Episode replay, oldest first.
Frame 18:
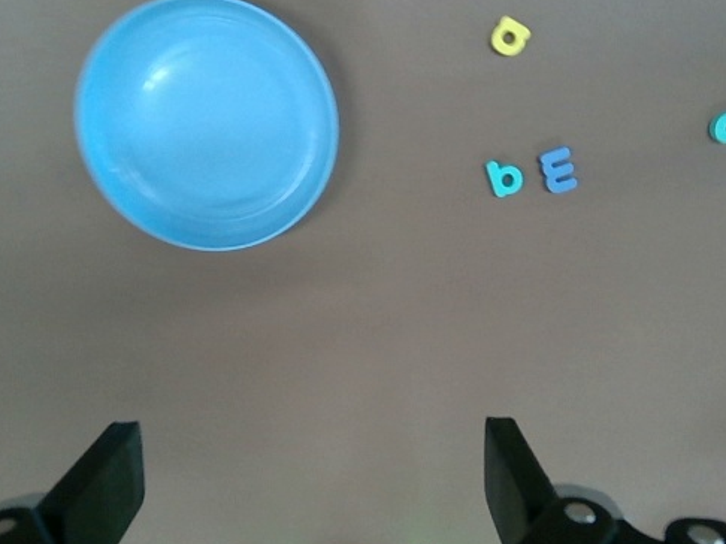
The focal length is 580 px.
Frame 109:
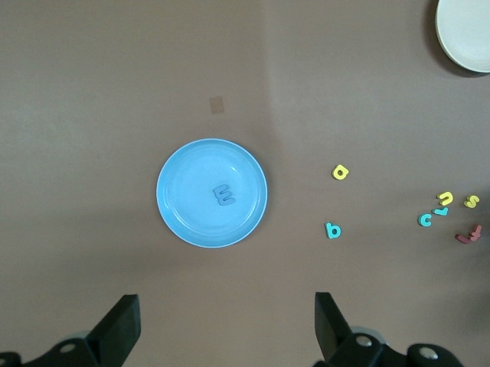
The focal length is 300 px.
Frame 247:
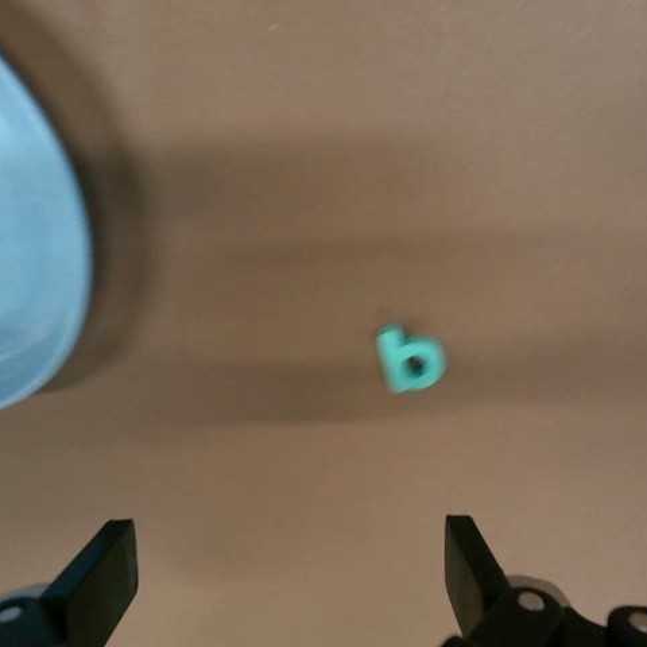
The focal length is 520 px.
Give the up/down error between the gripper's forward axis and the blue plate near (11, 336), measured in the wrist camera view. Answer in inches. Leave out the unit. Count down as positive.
-2.0

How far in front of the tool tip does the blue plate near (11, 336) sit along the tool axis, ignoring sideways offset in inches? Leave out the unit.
3.6

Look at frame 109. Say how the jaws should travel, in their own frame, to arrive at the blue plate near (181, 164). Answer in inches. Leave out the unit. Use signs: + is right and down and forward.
-4.3, -2.7, 14.9

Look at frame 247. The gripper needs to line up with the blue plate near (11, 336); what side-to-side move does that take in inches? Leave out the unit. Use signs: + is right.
-5.6

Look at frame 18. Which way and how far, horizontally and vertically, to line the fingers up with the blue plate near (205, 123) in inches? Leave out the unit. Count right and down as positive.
-4.2, -4.2

